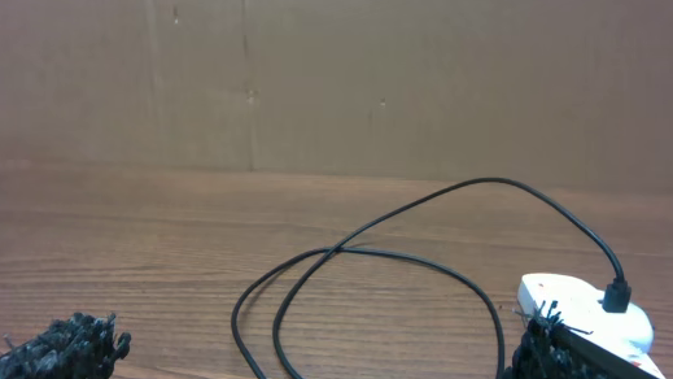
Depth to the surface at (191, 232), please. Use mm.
In camera coordinates, the surface at (191, 232) has a depth of 487 mm.

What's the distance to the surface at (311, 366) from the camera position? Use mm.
Measured from the camera, the surface at (311, 366) is 319 mm away.

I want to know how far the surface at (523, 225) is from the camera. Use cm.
In camera coordinates, the surface at (523, 225) has a depth of 51.7 cm.

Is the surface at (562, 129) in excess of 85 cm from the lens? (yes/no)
no

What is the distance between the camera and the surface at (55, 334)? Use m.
Seen from the camera, the surface at (55, 334) lies at a depth of 0.075 m.

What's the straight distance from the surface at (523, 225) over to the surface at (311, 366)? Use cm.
The vector from the surface at (523, 225) to the surface at (311, 366) has a length of 32.7 cm.

